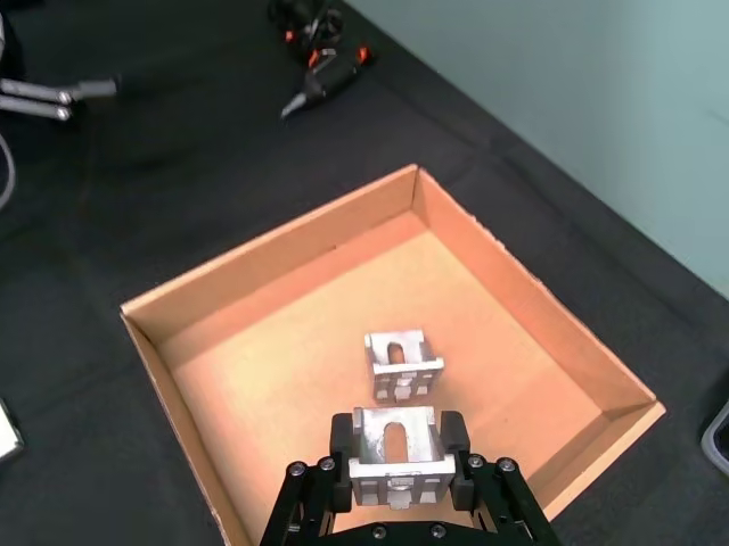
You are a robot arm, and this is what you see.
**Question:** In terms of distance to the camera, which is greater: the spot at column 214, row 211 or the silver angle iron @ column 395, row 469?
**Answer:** the spot at column 214, row 211

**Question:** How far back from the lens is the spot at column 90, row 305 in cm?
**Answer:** approx. 28.0 cm

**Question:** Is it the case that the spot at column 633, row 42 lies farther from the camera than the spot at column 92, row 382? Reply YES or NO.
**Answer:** YES

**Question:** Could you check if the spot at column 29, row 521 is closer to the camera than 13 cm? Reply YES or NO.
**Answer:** NO

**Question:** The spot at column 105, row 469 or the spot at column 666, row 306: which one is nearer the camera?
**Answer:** the spot at column 105, row 469

